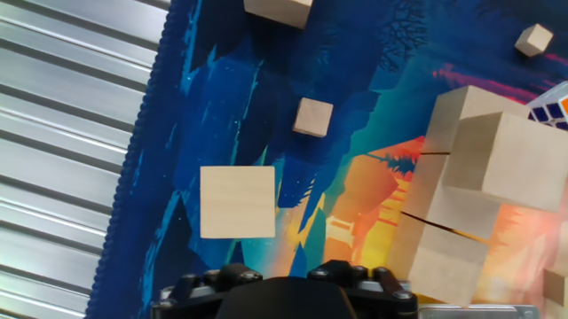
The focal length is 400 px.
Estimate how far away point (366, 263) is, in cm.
39.8
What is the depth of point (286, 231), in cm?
39.2
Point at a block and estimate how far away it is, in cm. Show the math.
Pixel: (237, 186)
Opposite edges: (201, 202), (274, 202)
Span in pixels = 274 - 201 = 73 px
Real span: about 6.0 cm
Depth = focal length * real span / span in pixels = 400 * 6.0 / 73 = 32.9 cm
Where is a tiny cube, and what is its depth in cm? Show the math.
Pixel: (314, 110)
Opposite edges: (297, 113), (329, 121)
Span in pixels = sqrt((329 - 297)^2 + (121 - 113)^2) = 33 px
Real span: about 3.0 cm
Depth = focal length * real span / span in pixels = 400 * 3.0 / 33 = 36.4 cm
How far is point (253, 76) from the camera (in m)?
0.387
